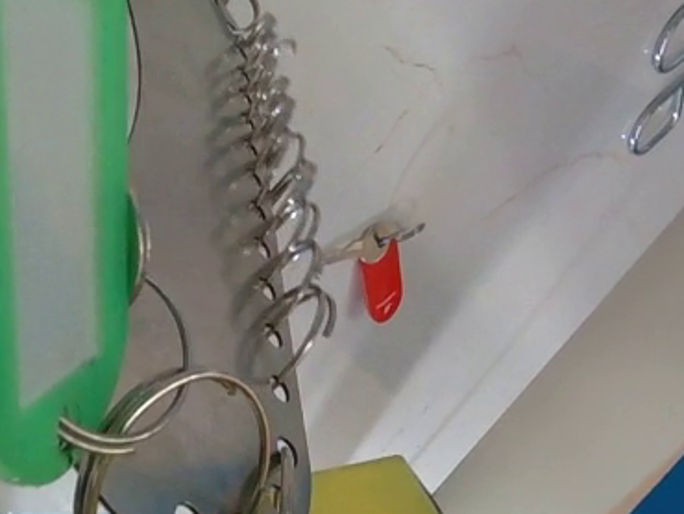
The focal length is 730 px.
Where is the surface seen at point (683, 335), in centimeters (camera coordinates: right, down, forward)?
(31.3, 7.3, 70.5)

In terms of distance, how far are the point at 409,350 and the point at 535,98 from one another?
0.156 metres

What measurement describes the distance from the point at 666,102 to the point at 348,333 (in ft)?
0.865

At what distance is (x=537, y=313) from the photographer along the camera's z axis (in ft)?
1.823

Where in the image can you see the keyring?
[91,507]

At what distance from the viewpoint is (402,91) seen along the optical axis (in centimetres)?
27.4

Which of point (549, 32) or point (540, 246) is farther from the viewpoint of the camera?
point (540, 246)

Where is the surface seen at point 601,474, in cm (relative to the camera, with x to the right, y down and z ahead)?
(23.8, 20.1, 69.1)

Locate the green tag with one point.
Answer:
(26,159)

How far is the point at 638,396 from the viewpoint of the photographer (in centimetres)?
70.1

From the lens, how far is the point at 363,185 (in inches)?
11.53

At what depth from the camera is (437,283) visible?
399 mm

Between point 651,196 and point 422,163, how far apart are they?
0.336m

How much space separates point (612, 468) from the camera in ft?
2.259

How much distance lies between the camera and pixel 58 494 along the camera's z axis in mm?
268

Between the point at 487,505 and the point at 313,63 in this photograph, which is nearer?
the point at 313,63

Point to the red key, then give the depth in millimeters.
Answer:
[387, 283], 340 millimeters

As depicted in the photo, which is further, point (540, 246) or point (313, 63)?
point (540, 246)

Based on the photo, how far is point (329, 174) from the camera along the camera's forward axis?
272mm

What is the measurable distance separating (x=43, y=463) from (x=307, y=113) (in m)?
0.194
